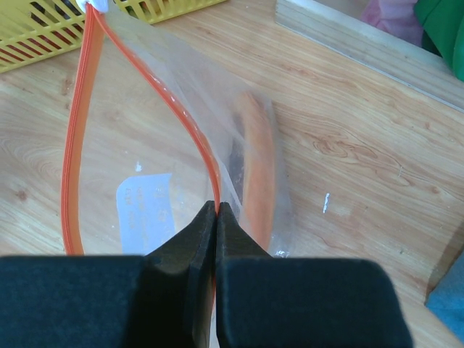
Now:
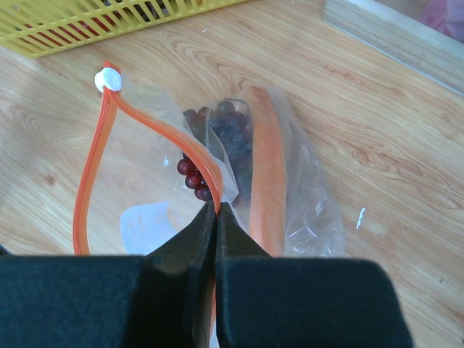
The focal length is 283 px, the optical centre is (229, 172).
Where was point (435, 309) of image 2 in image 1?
[398, 278]
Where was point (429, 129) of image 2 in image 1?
[379, 116]
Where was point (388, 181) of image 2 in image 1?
[347, 166]
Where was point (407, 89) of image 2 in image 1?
[357, 81]
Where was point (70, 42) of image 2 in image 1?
[32, 57]
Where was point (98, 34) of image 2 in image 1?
[59, 47]
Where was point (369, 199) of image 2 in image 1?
[332, 184]
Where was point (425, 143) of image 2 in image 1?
[377, 129]
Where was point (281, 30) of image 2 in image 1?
[238, 34]
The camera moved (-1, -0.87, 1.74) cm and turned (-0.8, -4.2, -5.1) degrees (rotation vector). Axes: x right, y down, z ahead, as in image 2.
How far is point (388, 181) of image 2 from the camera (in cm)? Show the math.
Same point in image 1: (347, 166)
Lens distortion: small
With the camera's turn undone = (347, 166) rotated by (0.8, 4.2, 5.1) degrees = (372, 174)
Shift in x = 372 - 388 = -16 px
Pixels from centre = 372 - 229 = 143 px
Depth = (focal length * move right - pixels from centre * move ahead) / shift = (283 * (-1) - 143 * 1.74) / (-16) = (-283 - 248.82) / (-16) = -531.82 / (-16) = 33.2 cm
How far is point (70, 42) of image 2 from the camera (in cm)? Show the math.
Same point in image 1: (32, 57)
Lens distortion: small
With the camera's turn undone = (32, 57) rotated by (0.8, 4.2, 5.1) degrees = (71, 42)
Shift in x = 71 - 70 = 1 px, too small to triangulate
Estimated depth ~ 39.7 cm
